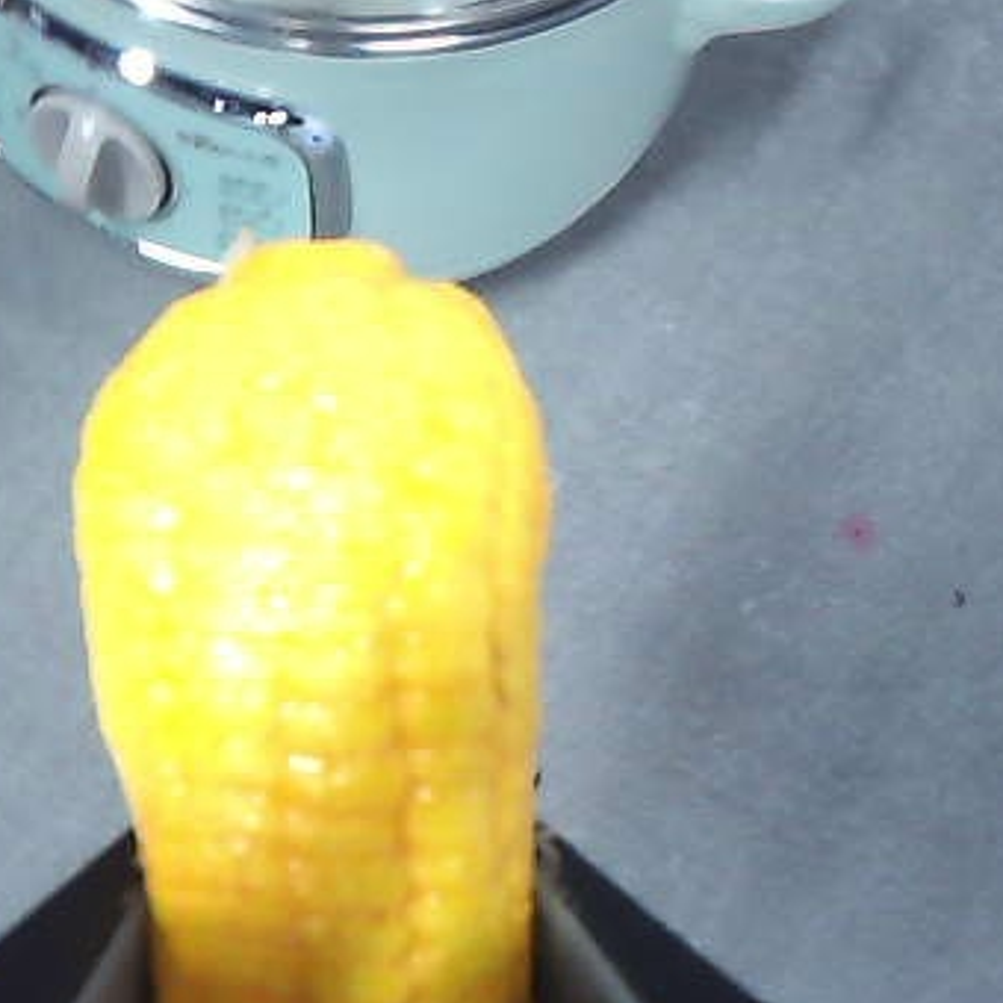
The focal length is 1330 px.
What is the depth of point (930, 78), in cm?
47.2
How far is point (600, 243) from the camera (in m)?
0.445
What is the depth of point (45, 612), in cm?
39.8
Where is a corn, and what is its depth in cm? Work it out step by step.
Location: (314, 759)
Opposite edges: (124, 788), (534, 774)
Size in the image = √((534 − 124)² + (788 − 774)²) = 410 px
True size ≈ 3.3 cm
Depth = focal length × true size ÷ size in the image = 1330 × 3.3 ÷ 410 = 10.7 cm
